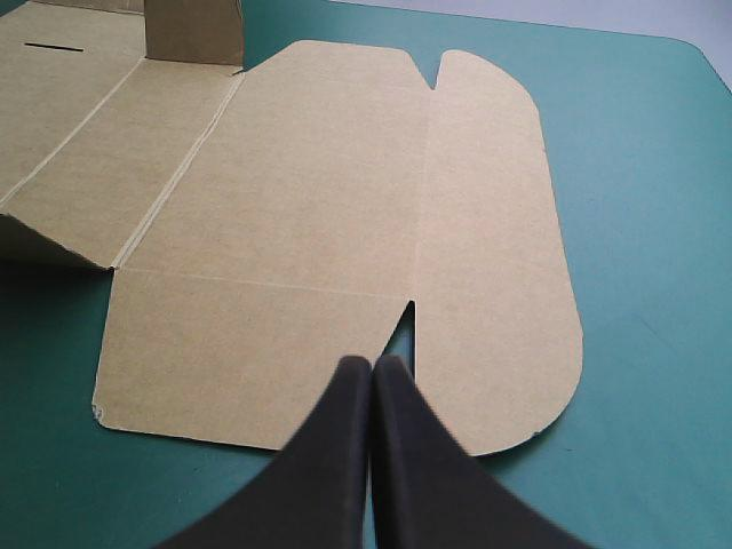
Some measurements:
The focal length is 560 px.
Between point <649, 122> and point <515, 416>, which is further from where the shot was taken?
1: point <515, 416>
2: point <649, 122>
Answer: 2
At what distance from the camera does point <269, 343> appear?
1: 19.2 in
2: 6.5 in
3: 11.2 in
4: 32.8 in
Answer: 3
depth from camera for point <187, 325>
1: 22.5 in
2: 11.4 in
Answer: 2
distance camera point <629, 423>
1: 5.7 in
2: 10.7 in
3: 38.0 in
4: 20.2 in
Answer: 2
Estimate how far from the lens point <390, 307> is.
1: 18.3 in
2: 12.0 in
Answer: 2
the depth at point <195, 299>?
1: 8.1 in
2: 11.9 in
Answer: 2
Estimate how far point <629, 423> lies from point <269, 343> in the physical scene.
1: 7.0 in
2: 4.8 in
3: 3.3 in
4: 2.2 in
Answer: 1
Checking: how far is point <195, 299> from point <187, 325>?
Answer: 0.7 in.
